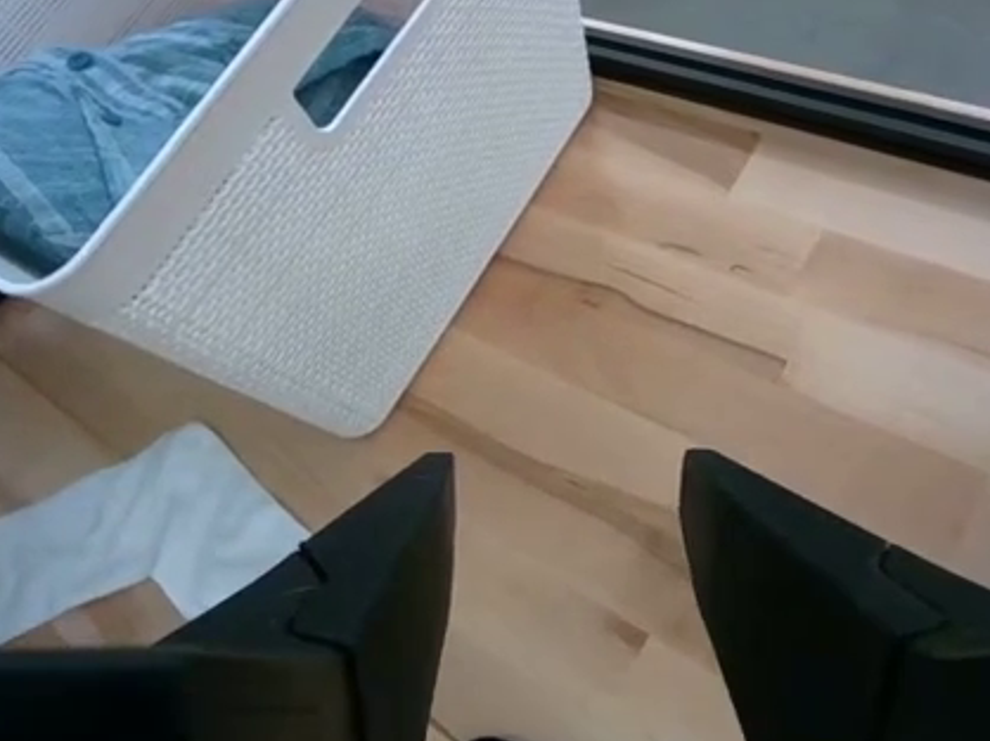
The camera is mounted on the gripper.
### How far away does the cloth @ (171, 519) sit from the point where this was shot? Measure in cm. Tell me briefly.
Its depth is about 45cm.

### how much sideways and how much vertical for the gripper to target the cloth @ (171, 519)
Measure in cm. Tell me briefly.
Translate 21cm left and 19cm down.

